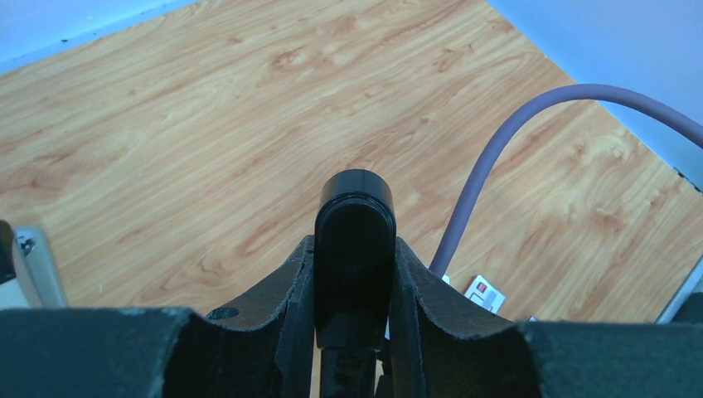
What is the direct line distance between pixel <305, 192> and pixel <246, 306>, in metres? 0.343 m.
distance from pixel <212, 104> to pixel <41, 157>, in metres? 0.188 m.
pixel <627, 40> further from lens than pixel <305, 192>
Yes or no? Yes.
How far into the scene is pixel <7, 206>, counting from the camera, in metres? 0.361 m.
camera to pixel <212, 104> longer than camera to pixel <246, 306>? Yes or no? Yes.
Estimate how far from the lens pixel <65, 292> is. In metres, please. 0.340 m.
